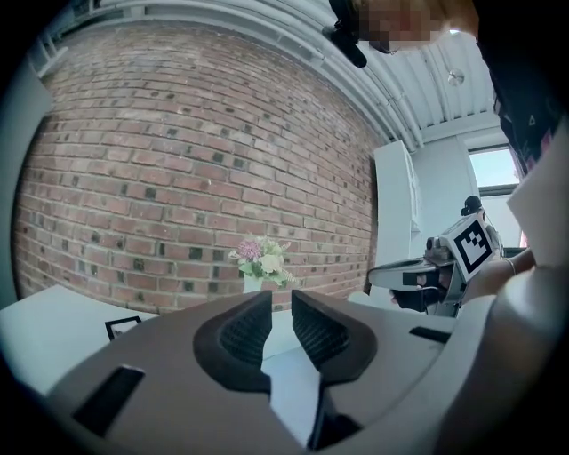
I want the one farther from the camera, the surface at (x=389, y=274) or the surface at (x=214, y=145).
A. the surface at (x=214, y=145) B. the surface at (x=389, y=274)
A

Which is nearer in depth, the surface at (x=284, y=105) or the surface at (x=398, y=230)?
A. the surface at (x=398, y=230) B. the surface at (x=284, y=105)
B

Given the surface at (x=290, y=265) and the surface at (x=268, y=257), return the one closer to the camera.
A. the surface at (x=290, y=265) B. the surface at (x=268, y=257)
B

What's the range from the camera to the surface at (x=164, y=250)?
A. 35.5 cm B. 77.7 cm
A

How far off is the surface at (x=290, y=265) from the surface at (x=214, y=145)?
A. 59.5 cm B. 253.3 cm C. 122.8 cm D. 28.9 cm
A

